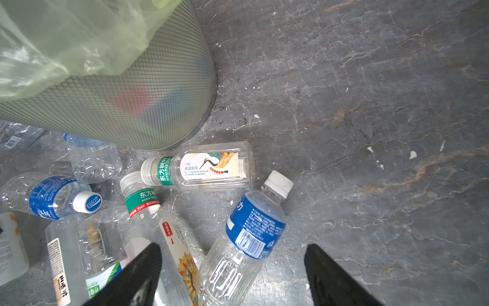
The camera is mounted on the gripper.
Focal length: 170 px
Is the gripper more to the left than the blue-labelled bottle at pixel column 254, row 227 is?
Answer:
Yes.
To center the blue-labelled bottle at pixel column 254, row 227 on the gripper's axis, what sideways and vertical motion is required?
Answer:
0.024 m to the right, then 0.064 m down.
